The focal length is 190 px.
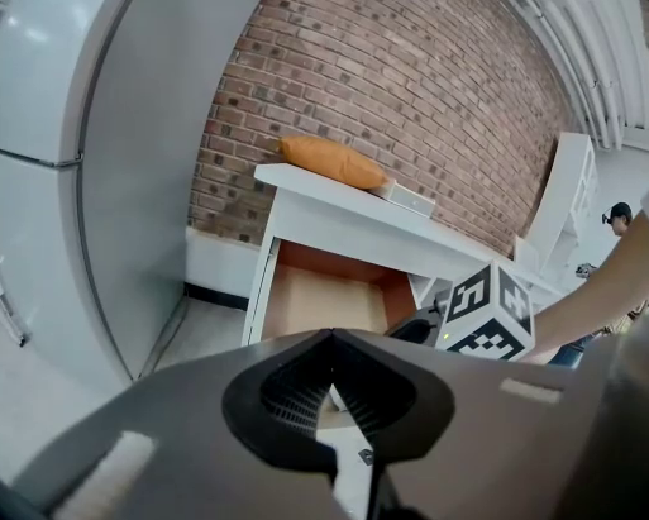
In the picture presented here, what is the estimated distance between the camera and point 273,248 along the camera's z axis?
0.993 ft

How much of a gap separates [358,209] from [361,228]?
0.217 ft

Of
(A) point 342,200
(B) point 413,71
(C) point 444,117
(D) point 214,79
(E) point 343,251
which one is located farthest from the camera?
(C) point 444,117

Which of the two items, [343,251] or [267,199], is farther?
[267,199]

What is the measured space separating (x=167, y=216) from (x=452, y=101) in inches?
51.31

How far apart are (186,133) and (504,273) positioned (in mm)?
769

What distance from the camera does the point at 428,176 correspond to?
80.9cm

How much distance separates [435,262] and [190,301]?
103.5 centimetres

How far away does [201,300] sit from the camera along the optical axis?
0.880 meters

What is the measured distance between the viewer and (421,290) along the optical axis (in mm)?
370

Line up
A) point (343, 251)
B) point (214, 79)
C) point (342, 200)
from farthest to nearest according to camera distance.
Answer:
point (214, 79) > point (343, 251) > point (342, 200)

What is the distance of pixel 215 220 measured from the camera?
761 mm

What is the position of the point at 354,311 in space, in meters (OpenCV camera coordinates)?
(0.067, 0.116, 0.418)

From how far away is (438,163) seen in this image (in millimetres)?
783

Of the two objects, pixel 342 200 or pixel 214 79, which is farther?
pixel 214 79

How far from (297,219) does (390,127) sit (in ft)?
2.404

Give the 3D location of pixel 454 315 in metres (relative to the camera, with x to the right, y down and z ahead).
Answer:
(0.118, 0.054, 0.153)

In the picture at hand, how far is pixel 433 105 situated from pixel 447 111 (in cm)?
9.1

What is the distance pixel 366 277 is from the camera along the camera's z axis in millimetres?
462

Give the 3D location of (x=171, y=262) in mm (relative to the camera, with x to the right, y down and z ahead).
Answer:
(-592, 22, 636)

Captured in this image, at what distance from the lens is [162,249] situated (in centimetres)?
53.9

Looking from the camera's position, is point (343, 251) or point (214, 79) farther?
point (214, 79)

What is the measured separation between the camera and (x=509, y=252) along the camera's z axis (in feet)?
4.043
